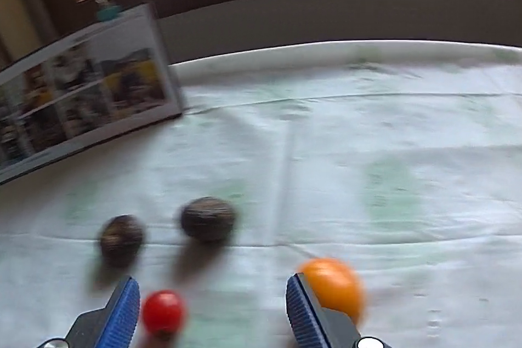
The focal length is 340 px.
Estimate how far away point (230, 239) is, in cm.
22.7
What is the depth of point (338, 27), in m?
0.58
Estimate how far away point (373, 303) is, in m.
0.16
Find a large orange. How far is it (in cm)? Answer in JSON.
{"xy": [336, 285], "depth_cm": 14.4}
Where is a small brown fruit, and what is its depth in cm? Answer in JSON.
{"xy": [208, 218], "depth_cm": 21.4}
